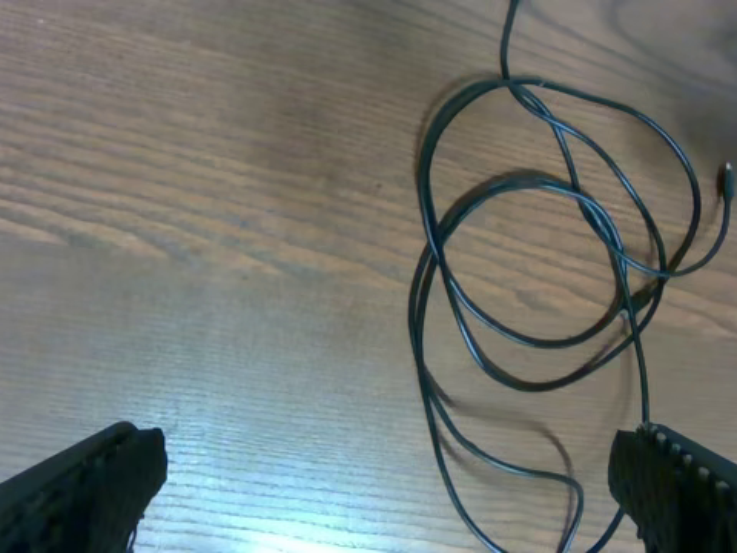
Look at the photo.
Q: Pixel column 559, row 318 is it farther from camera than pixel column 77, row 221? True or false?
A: true
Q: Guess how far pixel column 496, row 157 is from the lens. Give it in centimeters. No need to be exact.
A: 37 cm
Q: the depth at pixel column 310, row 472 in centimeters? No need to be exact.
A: 33 cm
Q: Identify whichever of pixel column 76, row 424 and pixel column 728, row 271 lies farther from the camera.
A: pixel column 728, row 271
